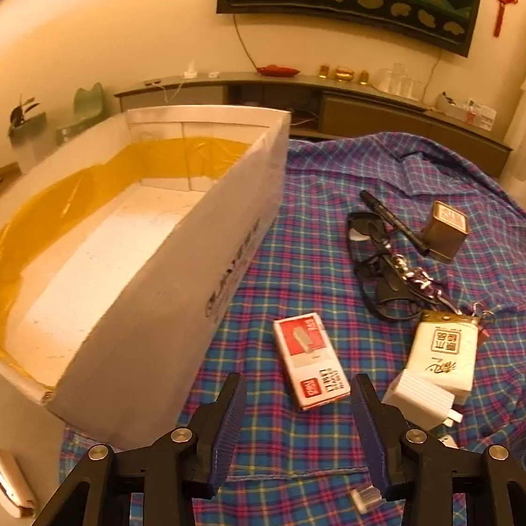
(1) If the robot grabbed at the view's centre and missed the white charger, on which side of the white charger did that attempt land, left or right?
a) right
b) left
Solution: b) left
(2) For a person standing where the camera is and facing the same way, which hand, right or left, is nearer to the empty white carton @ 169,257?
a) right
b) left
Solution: b) left
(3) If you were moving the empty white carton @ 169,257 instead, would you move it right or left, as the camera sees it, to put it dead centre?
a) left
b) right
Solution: b) right
